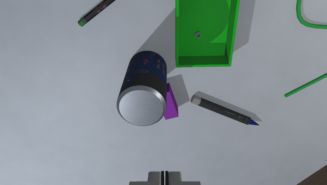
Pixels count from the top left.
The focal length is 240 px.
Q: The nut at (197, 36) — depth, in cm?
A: 38
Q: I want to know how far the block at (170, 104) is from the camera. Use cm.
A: 42
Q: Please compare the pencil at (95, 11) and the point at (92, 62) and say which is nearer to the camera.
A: pencil at (95, 11)
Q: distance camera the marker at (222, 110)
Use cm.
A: 44
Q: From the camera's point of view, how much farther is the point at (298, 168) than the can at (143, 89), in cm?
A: 25
